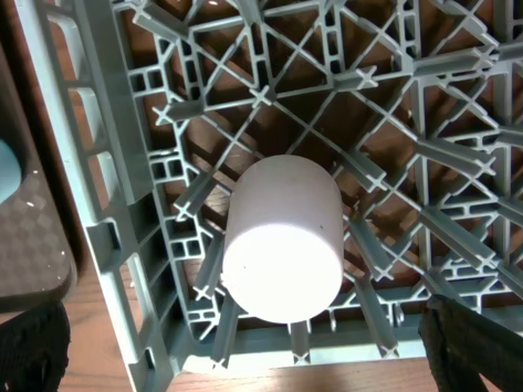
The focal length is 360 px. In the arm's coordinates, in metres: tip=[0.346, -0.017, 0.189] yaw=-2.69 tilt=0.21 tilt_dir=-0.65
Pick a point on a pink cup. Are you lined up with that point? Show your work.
Pink cup: pixel (282, 239)
Spot straight below the gripper: (253, 235)
Error right in the image ≈ 0.013 m
Error up in the image ≈ -0.001 m
Image right, in the arm's axes = (cos(yaw), sin(yaw)) = (cos(-2.69), sin(-2.69)) = (-0.900, -0.436)
Image up, in the arm's axes = (-sin(yaw), cos(yaw)) = (0.436, -0.900)
Move = error right × image right + error up × image up = 0.013 × (-0.900, -0.436) + (-0.001) × (0.436, -0.900) = (-0.012, -0.005) m
Goal = tip + move = (0.346, -0.017) + (-0.012, -0.005) = (0.334, -0.022) m
Distance to move = √((-0.012)² + (-0.005)²) = 0.013 m
Lined up (within 0.02 m)? 0.013 < 0.02, so yes
